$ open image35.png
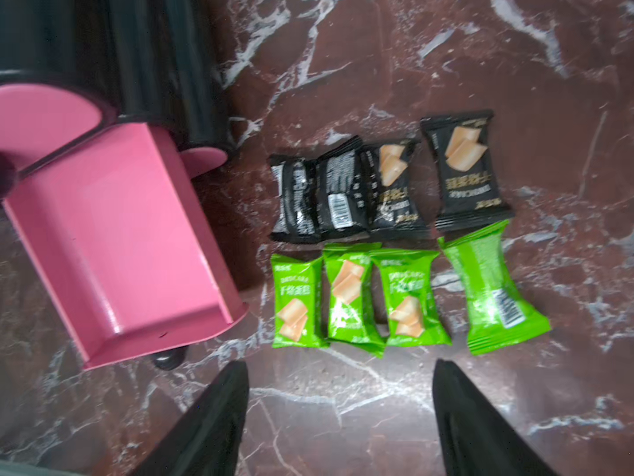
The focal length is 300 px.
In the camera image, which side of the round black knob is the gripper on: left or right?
Right.
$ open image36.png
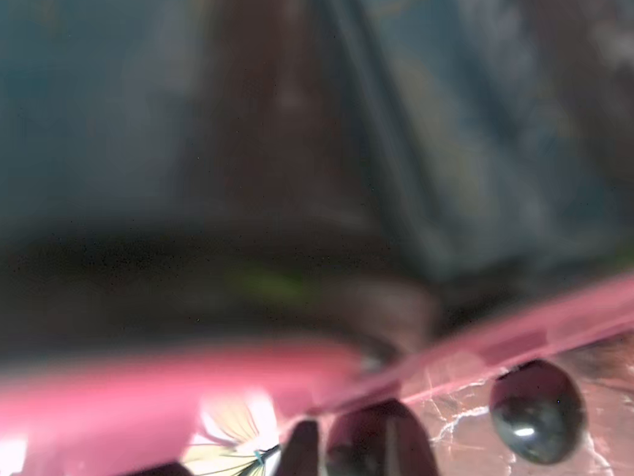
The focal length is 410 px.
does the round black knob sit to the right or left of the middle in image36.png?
Right.
